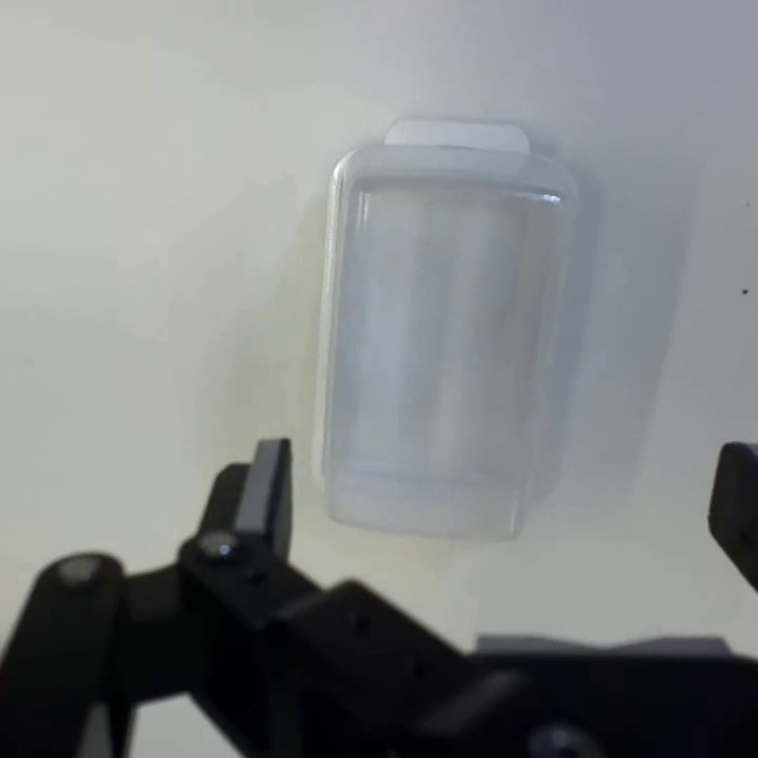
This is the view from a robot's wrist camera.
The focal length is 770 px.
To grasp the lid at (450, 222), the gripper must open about 11 cm.
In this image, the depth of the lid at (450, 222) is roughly 33 cm.
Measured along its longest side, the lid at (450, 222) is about 19 cm.
